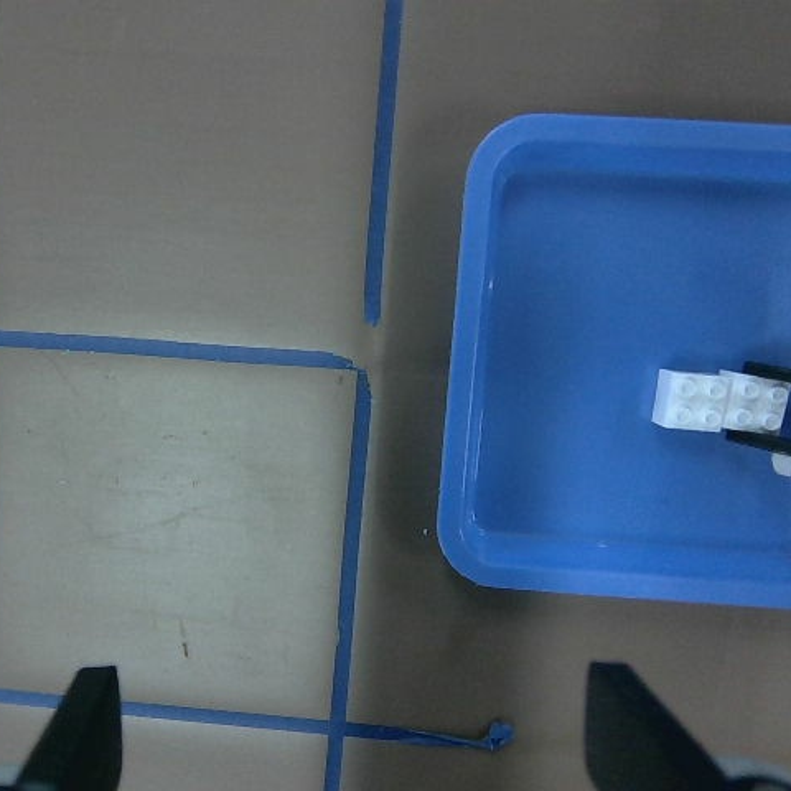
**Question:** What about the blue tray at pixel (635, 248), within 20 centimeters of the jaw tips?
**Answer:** No.

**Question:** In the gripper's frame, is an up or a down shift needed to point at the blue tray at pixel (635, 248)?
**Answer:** Up.

